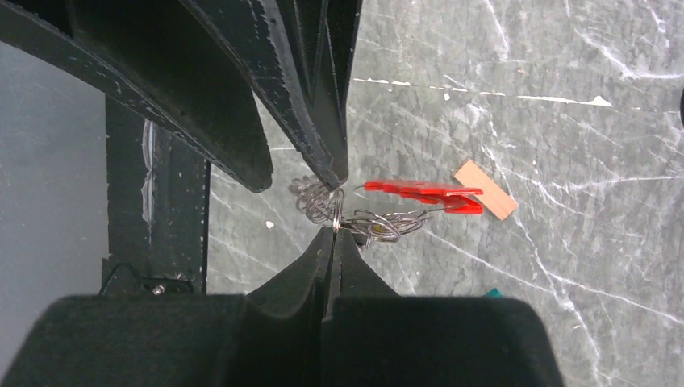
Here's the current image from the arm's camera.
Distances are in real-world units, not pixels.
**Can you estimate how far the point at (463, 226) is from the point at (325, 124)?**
Close to 328 mm.

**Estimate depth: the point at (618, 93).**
That's 370 mm.

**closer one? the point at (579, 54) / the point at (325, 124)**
It's the point at (325, 124).

